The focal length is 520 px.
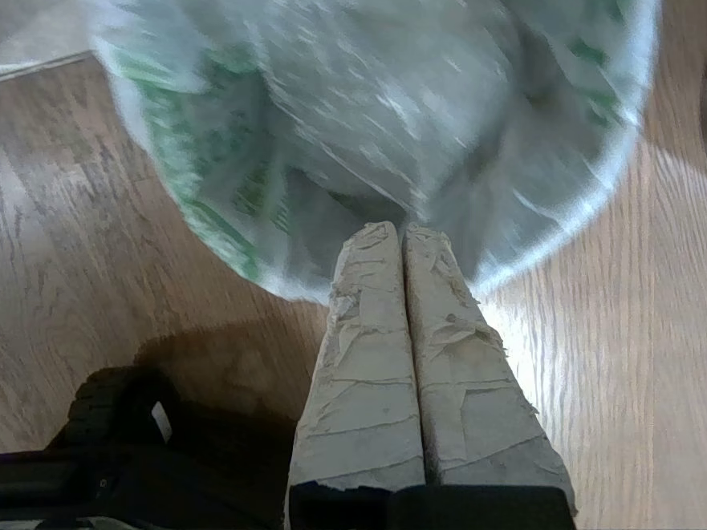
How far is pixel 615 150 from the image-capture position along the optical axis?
7.56 inches

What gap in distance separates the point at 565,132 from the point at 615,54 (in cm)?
3.3

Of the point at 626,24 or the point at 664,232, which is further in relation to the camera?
the point at 664,232

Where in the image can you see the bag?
[400,100]

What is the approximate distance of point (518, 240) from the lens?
213mm

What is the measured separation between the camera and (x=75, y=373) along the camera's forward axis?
685 millimetres

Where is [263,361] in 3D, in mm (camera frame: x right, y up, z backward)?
(-112, -119, -639)

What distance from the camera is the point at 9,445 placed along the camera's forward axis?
0.75m

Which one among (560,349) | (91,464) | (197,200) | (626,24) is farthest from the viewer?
(560,349)

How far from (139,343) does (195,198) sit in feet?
1.63

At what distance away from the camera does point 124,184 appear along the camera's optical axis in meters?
0.56

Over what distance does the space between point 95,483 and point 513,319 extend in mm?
443

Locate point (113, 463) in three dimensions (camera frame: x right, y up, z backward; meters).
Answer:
(-0.222, -0.184, -0.472)

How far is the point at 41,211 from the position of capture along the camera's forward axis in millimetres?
588

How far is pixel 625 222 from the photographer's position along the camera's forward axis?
51.1 cm

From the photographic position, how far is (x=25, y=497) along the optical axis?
0.45 m

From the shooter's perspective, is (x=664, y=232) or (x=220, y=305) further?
(x=220, y=305)

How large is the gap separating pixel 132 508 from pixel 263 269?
1.047 ft
